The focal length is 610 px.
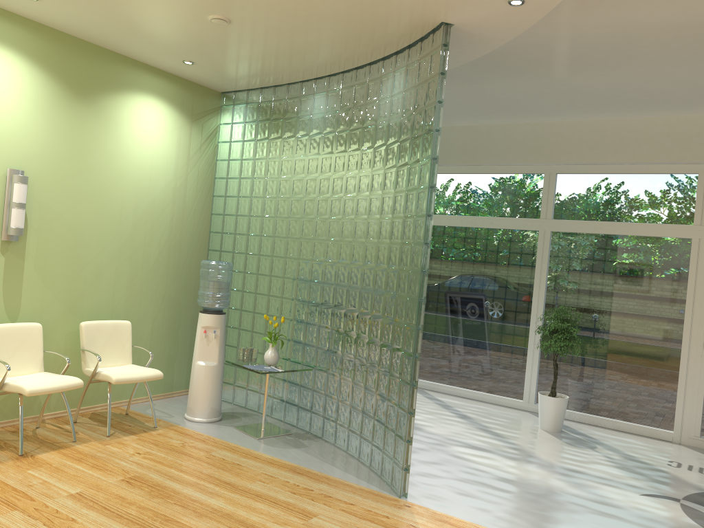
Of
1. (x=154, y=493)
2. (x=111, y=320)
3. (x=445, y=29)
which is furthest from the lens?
(x=111, y=320)

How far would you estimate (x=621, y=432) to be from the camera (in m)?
6.76

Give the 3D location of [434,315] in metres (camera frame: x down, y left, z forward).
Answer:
(0.69, -1.11, 8.15)

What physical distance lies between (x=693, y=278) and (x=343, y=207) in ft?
12.9

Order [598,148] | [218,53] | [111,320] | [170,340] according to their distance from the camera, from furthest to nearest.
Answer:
[598,148] → [170,340] → [111,320] → [218,53]

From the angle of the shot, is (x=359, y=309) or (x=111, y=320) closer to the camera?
(x=359, y=309)

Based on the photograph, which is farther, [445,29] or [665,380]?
[665,380]

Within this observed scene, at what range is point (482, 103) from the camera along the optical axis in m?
6.78

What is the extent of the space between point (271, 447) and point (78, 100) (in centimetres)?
345

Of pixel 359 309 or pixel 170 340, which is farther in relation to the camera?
pixel 170 340

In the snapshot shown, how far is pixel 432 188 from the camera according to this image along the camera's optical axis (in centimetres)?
432

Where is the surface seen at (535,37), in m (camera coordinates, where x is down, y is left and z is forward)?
(-1.77, -1.43, 4.76)

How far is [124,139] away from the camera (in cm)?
578

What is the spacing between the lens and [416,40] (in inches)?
183

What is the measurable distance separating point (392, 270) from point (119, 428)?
276cm

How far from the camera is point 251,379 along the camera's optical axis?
20.6ft

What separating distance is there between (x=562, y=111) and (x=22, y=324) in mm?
5784

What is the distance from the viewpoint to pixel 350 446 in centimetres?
512

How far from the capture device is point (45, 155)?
5160 millimetres

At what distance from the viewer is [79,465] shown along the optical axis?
4.36m

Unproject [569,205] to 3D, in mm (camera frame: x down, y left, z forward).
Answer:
(-700, -2593, 7265)

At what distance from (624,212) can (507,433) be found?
9.36ft

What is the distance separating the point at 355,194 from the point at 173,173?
2134 millimetres
